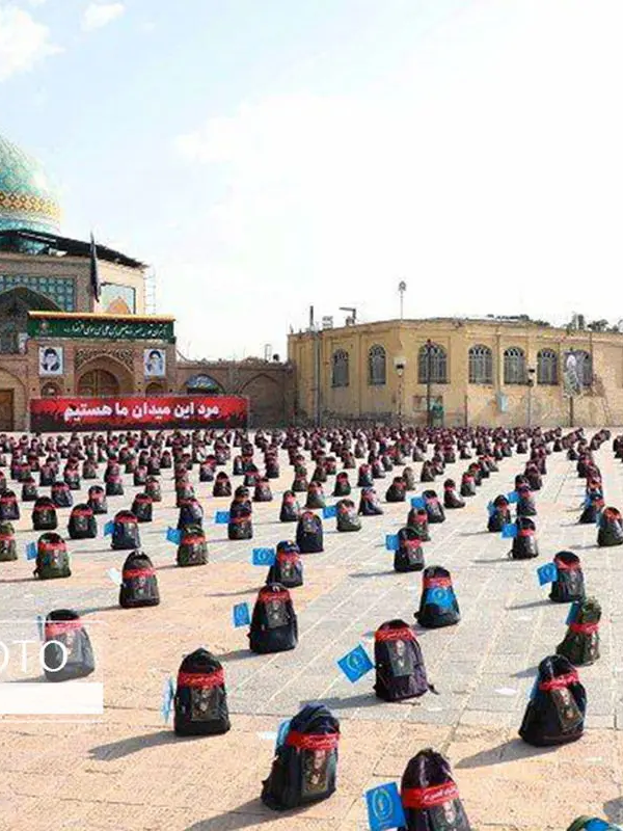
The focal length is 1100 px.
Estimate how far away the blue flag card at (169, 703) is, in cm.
711.3
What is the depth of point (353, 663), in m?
7.277
